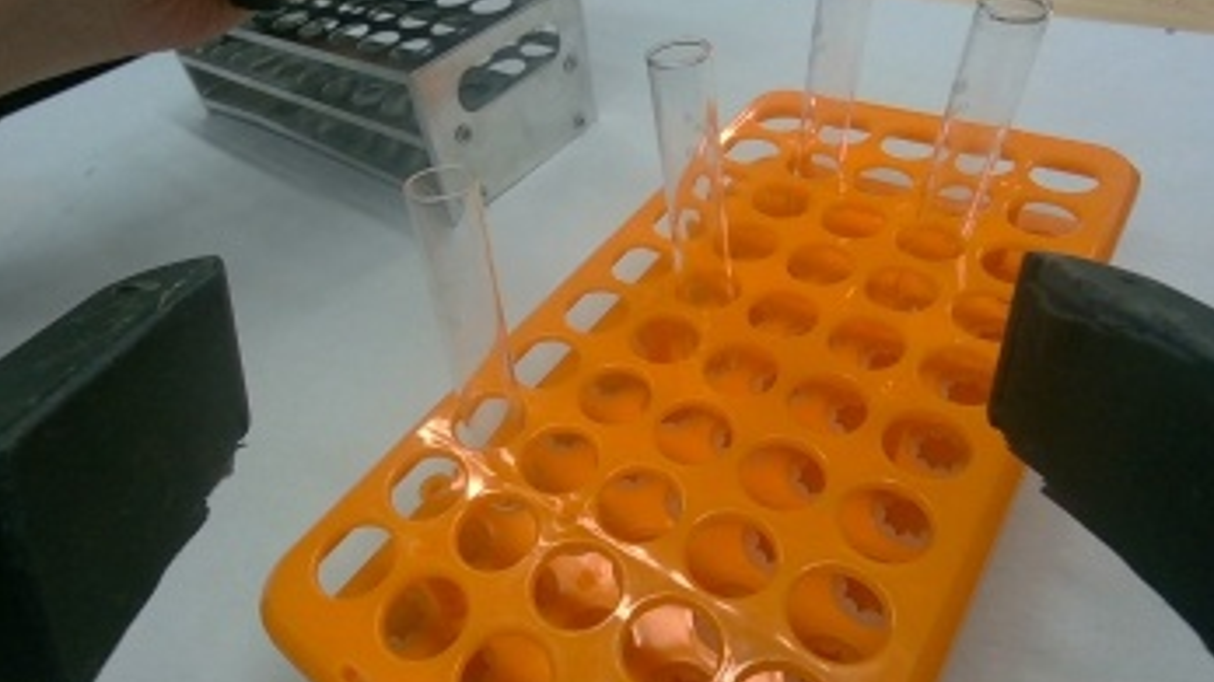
the test tube at (680,61) width across ... 15 mm
the orange rack at (708,540) z-depth ... 159 mm
depth of the test tube at (680,61) ... 171 mm
